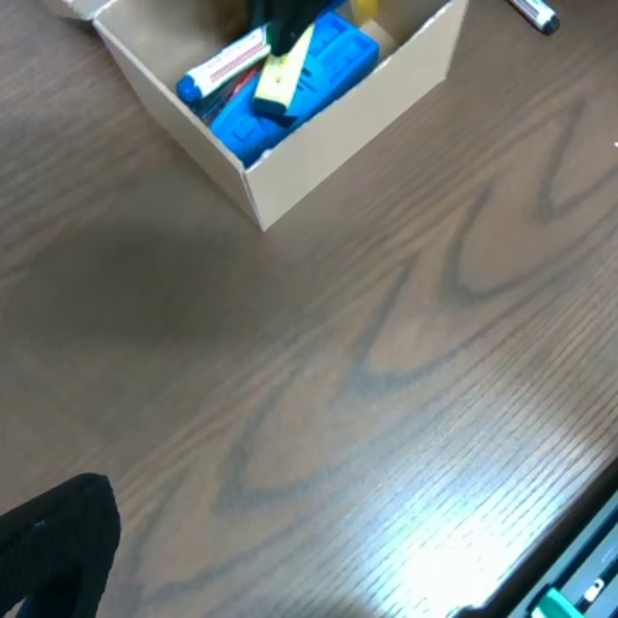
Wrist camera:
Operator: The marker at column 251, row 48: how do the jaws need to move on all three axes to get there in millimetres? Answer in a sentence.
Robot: I can touch the marker at column 251, row 48 with my fingertips by moving 69 mm left, 66 mm up and 292 mm forward.
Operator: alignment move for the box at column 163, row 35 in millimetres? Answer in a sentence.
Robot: For a straight-on approach to the box at column 163, row 35, shift the end effector 139 mm left and 74 mm up.
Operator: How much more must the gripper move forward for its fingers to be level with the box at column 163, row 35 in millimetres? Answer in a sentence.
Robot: In the gripper's forward direction, the gap from the tips to the box at column 163, row 35 measures 349 mm.
